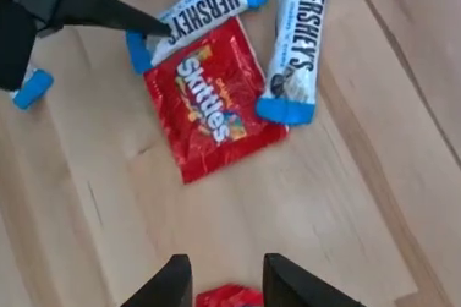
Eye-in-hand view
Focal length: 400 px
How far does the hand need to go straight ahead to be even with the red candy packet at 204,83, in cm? 16.3
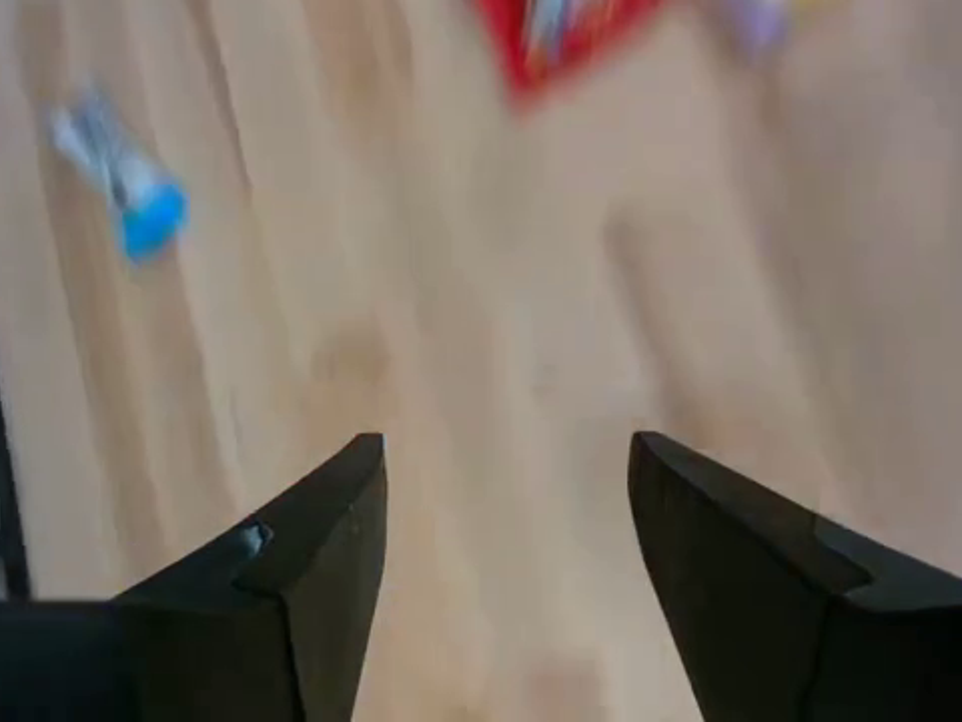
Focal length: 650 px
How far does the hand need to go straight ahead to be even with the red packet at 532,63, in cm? 15.3
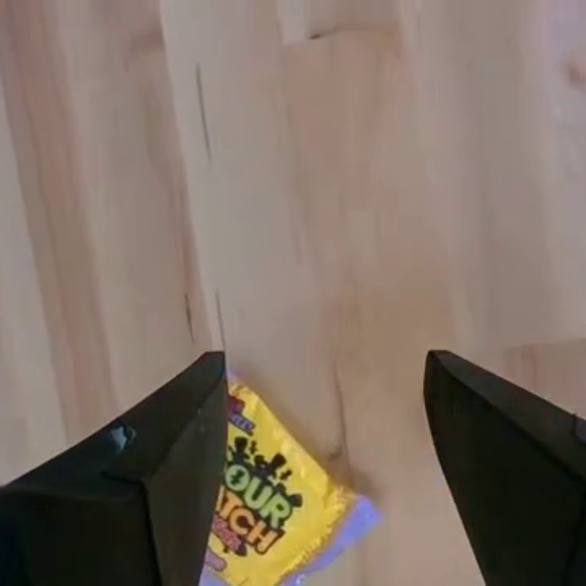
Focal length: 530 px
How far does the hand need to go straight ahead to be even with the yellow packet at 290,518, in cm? 4.9
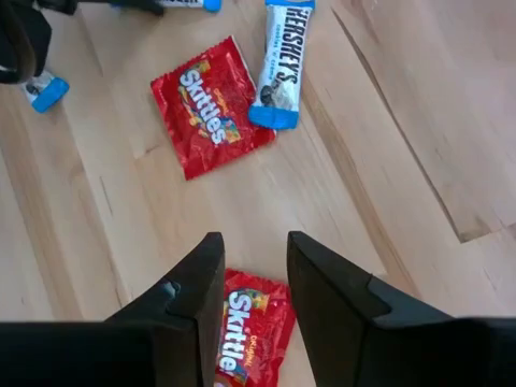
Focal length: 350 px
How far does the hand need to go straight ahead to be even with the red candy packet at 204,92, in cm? 16.1
